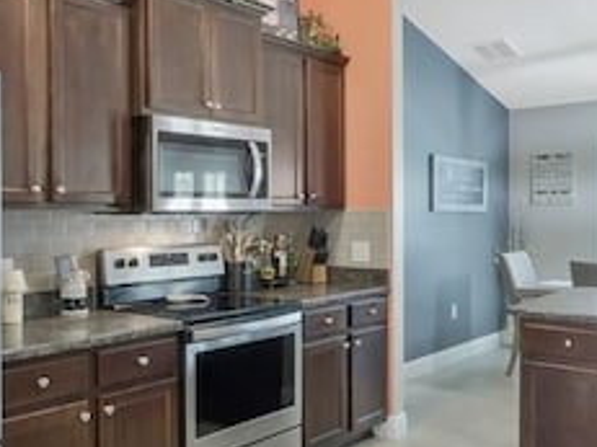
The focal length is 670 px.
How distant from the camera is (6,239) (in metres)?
2.93

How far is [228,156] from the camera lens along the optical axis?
346 cm

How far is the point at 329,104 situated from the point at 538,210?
12.7 ft

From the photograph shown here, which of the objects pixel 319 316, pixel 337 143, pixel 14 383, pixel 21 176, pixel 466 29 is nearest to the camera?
pixel 14 383

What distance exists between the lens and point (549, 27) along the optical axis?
521 centimetres

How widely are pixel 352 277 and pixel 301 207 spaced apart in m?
0.56

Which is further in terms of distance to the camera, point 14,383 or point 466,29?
point 466,29

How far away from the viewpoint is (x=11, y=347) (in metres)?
2.25

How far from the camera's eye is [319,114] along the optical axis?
4090 millimetres

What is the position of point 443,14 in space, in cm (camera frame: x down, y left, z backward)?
(-164, -115, -520)

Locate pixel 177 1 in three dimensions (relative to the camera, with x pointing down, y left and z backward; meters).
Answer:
(-1.05, 0.57, -3.19)

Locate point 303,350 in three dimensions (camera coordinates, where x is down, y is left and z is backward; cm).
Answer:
(64, -4, -338)

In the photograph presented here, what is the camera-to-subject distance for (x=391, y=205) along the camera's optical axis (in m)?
3.99

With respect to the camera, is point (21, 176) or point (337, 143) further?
point (337, 143)

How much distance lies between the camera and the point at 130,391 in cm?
257

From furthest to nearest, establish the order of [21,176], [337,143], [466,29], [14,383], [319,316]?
[466,29] > [337,143] > [319,316] > [21,176] > [14,383]

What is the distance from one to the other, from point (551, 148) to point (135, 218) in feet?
16.8

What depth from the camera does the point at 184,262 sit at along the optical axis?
11.6 ft

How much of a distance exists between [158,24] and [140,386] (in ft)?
5.34

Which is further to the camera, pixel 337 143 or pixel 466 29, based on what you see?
pixel 466 29

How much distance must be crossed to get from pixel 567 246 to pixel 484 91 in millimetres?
1852

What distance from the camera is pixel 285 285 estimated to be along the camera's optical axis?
4.01 metres

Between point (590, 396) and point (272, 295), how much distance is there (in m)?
1.60
